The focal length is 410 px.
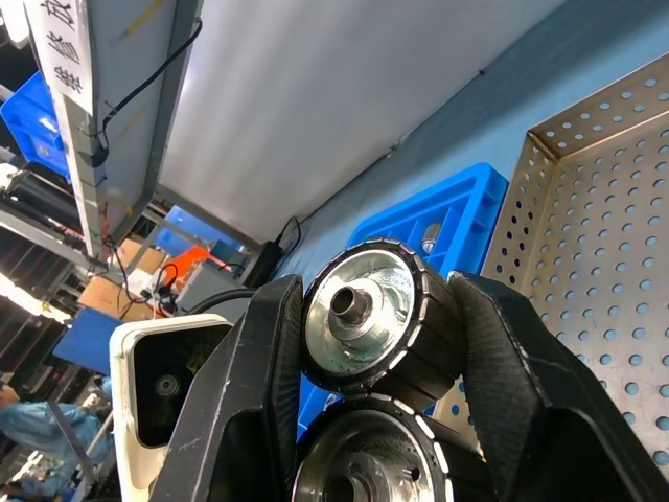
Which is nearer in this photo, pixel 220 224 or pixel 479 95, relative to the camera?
pixel 479 95

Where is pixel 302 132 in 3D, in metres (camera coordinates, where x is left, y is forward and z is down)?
(0.059, 0.834, -0.245)

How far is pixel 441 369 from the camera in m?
0.082

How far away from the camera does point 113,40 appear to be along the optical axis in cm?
41.4

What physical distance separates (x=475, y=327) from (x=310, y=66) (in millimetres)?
693

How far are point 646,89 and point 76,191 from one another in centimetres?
77.7

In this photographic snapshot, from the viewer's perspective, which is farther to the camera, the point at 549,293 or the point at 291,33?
the point at 291,33

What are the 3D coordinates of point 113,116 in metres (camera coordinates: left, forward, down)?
(0.301, 0.557, -0.187)

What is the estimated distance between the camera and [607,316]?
8.79 inches

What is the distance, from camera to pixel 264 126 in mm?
858

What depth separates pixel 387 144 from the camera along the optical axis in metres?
0.779

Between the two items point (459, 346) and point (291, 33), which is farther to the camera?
point (291, 33)

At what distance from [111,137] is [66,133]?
0.077 metres

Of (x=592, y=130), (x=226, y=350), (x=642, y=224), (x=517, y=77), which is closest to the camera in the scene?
(x=226, y=350)

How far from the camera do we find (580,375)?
60 millimetres

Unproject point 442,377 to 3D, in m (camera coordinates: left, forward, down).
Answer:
(-0.022, 0.082, 0.025)

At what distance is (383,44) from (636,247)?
1.620 feet

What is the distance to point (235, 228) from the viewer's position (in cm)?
130.5

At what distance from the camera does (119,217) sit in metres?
0.974

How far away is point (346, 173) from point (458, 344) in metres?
0.836

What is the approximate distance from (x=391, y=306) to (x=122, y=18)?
18.66 inches

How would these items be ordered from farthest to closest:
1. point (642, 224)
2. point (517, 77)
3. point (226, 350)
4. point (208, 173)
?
point (208, 173), point (517, 77), point (642, 224), point (226, 350)

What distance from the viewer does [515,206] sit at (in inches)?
12.13
